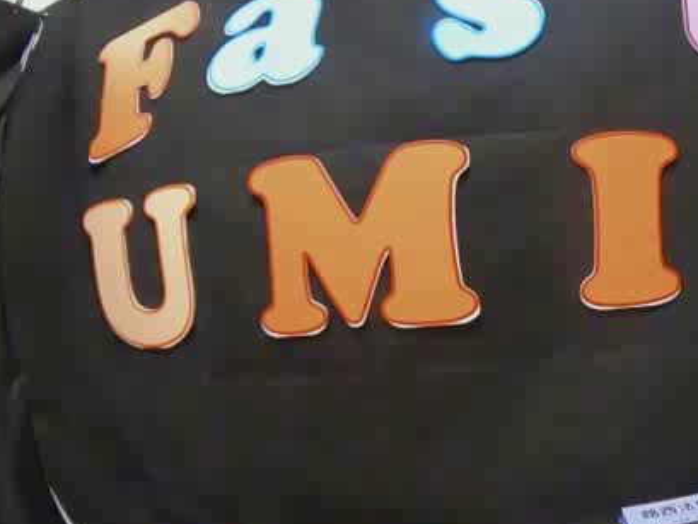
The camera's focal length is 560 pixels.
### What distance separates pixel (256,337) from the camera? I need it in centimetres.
90.8 centimetres.

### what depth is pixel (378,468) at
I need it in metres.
Estimated at 0.843 metres.

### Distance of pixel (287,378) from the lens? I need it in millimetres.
Maybe 891 millimetres.

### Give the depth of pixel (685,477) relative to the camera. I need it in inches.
Roughly 27.4 inches.

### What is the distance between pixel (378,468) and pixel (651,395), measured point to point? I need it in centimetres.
roughly 45.3 centimetres

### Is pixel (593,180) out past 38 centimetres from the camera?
yes

